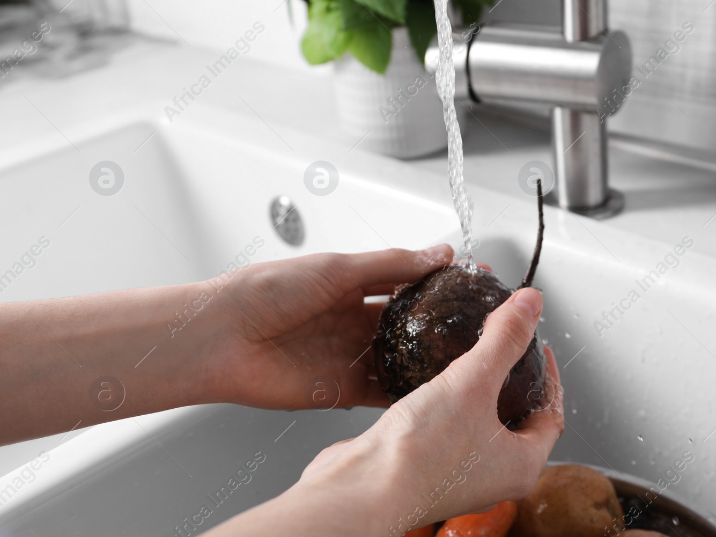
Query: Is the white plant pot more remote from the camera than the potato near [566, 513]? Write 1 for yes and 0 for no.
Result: 1
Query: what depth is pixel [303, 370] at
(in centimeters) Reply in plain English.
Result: From the lens, pixel [303, 370] is about 74.0 centimeters away.
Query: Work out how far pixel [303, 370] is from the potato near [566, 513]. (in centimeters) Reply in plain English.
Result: The distance from pixel [303, 370] to the potato near [566, 513] is 18.7 centimeters.
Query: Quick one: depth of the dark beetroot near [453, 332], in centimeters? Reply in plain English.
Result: The camera sees the dark beetroot near [453, 332] at a depth of 64.1 centimeters.
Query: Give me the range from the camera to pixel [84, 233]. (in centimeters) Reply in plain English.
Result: As far as I can tell, pixel [84, 233] is 103.9 centimeters from the camera.
